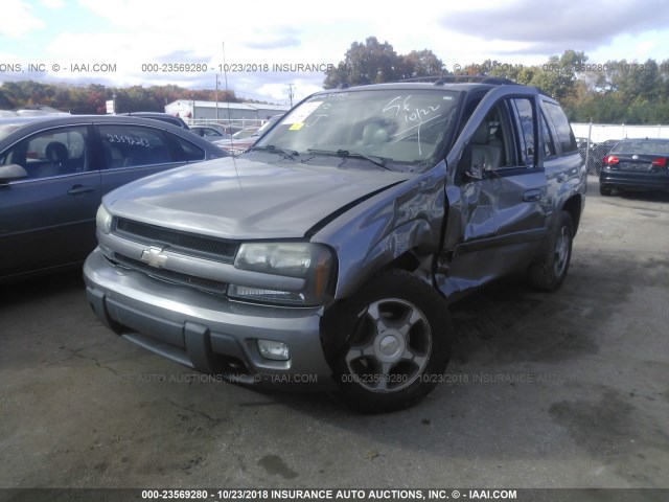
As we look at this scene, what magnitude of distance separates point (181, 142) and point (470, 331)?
3473mm

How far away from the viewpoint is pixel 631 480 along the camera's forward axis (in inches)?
103

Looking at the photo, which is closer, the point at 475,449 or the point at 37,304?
the point at 475,449

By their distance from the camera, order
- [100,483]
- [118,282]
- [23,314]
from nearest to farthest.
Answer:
[100,483], [118,282], [23,314]

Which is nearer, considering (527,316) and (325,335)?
(325,335)

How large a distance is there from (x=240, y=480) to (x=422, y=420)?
41.0 inches

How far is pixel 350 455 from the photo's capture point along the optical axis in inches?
109

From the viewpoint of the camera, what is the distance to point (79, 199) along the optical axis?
15.9 feet

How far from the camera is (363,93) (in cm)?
431

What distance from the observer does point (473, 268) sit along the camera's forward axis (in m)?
3.83

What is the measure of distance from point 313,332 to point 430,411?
3.30 ft

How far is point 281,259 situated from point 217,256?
0.34 m

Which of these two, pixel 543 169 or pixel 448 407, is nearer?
pixel 448 407

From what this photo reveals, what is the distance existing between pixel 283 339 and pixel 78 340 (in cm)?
216

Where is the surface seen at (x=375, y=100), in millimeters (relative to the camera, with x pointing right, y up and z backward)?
(296, 1077, -4117)

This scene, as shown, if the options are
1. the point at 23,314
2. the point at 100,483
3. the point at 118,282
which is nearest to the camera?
the point at 100,483

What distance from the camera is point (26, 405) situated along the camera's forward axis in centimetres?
318

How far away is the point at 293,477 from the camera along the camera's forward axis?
8.56ft

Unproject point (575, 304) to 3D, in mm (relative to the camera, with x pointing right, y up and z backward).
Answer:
(2173, -486, -5172)

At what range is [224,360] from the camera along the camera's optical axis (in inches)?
110

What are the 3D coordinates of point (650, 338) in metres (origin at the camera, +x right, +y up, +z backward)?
(2.43, -0.67, -4.41)

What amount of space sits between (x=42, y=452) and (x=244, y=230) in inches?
57.2

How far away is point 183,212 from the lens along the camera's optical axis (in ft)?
9.63
